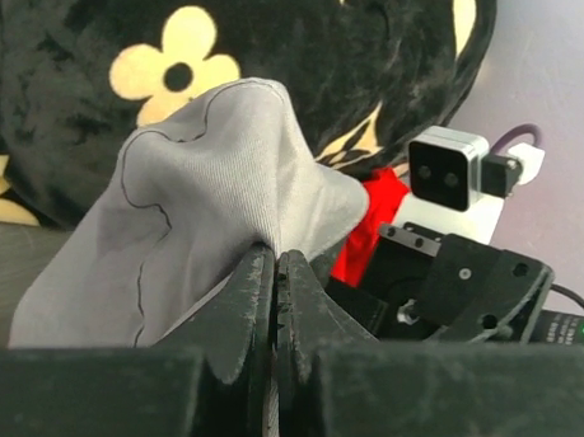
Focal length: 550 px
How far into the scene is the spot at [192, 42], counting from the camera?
Around 439 millimeters.
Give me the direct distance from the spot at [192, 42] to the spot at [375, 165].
Around 343 millimeters.
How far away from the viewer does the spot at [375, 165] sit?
Around 716 millimeters.
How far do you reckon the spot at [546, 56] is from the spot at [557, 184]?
Around 169 millimeters.
